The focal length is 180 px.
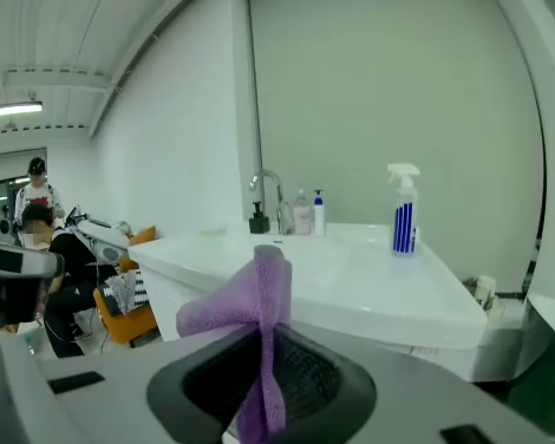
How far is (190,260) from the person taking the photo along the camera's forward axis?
44.5cm

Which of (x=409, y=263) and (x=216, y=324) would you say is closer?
(x=216, y=324)

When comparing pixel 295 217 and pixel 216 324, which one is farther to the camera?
pixel 295 217

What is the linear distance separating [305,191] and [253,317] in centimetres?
87.2

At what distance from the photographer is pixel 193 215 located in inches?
44.55

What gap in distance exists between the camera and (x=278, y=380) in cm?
8.8

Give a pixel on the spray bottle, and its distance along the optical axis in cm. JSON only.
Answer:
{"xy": [404, 215], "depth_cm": 41.6}

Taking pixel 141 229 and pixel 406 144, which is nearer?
pixel 406 144

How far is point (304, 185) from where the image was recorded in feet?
3.040

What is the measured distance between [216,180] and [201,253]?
1.874 feet

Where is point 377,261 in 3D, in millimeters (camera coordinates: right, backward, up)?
(248, -403, -95)

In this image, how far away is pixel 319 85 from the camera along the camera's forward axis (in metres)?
0.790

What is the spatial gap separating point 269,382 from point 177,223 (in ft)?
4.543

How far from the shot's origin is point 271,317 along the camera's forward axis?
0.100 meters

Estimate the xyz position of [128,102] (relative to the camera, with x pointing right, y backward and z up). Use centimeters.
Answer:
(-172.7, -150.9, 146.3)

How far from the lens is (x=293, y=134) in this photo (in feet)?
2.967

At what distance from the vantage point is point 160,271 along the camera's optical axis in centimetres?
46.0

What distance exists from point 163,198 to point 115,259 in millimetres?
597
